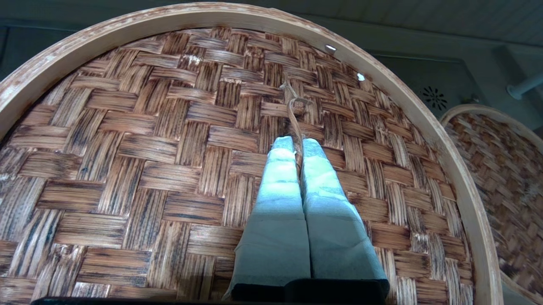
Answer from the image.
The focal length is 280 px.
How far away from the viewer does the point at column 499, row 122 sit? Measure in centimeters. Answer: 40.4 cm
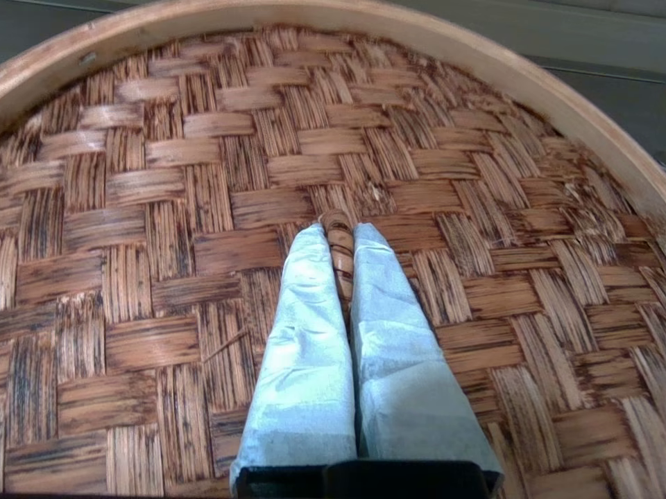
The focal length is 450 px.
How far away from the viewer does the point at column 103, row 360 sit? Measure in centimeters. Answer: 11.7 cm
